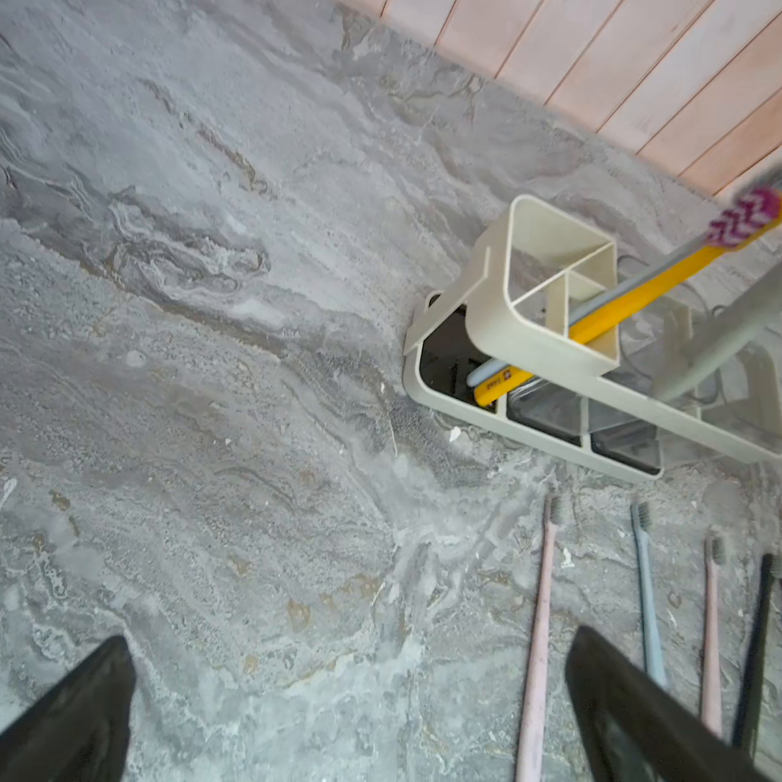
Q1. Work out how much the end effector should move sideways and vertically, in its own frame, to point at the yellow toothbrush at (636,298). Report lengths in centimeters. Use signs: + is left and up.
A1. (-14.4, 3.2)

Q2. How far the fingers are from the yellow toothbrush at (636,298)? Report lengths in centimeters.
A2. 21.3

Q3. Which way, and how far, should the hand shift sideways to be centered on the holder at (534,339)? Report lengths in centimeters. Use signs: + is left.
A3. -9.3

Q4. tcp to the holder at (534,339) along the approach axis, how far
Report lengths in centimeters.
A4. 14.7

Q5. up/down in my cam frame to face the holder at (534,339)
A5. up

